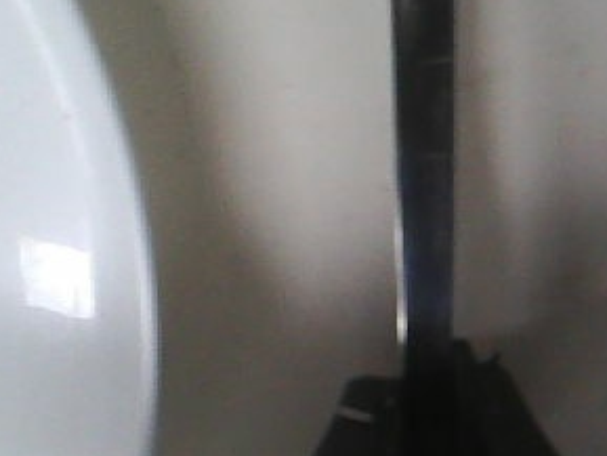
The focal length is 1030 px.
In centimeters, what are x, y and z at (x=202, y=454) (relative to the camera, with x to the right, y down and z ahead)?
(-1.3, 3.0, 14.0)

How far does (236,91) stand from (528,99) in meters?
0.036

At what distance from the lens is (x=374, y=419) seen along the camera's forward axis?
0.102 meters

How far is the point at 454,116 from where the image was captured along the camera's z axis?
12.5 cm

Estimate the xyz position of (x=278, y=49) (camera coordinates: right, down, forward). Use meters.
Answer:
(-0.003, -0.022, 0.128)

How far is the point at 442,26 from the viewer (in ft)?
0.398

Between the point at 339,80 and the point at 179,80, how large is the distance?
2.0 cm

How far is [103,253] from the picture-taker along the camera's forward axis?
132 mm

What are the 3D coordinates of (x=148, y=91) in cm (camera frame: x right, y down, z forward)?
(-2.0, -1.7, 13.3)

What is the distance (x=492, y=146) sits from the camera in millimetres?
125

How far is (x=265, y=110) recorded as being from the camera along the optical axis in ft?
0.427

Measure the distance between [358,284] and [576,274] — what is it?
2.7 centimetres

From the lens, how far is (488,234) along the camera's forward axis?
0.127m

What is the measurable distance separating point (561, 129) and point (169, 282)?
0.054 meters

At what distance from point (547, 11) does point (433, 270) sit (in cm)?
3.4

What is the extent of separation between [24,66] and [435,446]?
70 millimetres

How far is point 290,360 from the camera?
0.443ft

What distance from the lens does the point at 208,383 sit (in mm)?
138
